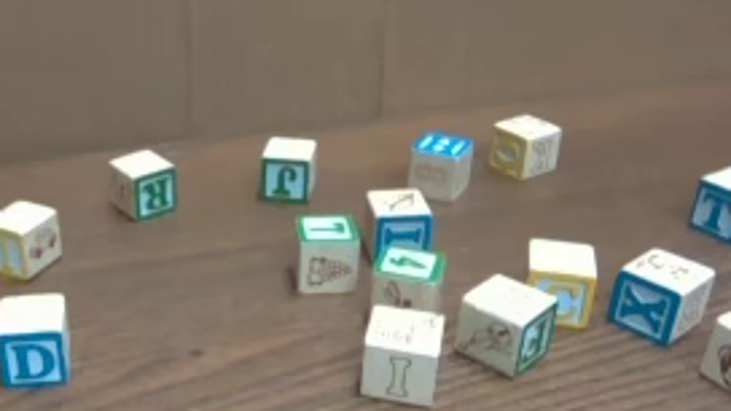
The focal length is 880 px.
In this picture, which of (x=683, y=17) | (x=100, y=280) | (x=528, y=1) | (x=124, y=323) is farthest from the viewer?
(x=683, y=17)

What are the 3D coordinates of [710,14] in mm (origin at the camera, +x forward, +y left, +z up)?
(758, -259, 146)

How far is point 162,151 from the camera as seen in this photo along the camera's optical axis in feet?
2.001

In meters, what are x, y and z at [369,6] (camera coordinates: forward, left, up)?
(0.637, 0.000, 0.139)

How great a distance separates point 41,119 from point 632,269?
0.380 meters

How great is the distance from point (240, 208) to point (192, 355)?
0.504 feet

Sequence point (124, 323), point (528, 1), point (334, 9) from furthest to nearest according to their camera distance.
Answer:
1. point (528, 1)
2. point (334, 9)
3. point (124, 323)

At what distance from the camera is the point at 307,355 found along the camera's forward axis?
408mm

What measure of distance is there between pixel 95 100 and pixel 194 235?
0.149 m

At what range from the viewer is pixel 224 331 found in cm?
42.0

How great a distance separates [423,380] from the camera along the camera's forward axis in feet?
1.227

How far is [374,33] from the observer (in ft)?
2.126

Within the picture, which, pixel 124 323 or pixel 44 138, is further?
pixel 44 138

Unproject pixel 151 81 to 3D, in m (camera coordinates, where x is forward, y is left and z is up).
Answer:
(0.597, 0.148, 0.086)

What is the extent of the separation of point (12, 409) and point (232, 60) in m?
0.326

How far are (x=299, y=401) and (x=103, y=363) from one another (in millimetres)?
93

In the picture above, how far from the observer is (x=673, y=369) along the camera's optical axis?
420mm

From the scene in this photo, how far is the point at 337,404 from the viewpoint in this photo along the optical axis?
1.238 feet

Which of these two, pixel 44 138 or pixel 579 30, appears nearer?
pixel 44 138

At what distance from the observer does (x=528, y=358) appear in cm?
40.7

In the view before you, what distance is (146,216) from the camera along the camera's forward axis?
51.4 cm

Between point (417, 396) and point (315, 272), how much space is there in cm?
9.8
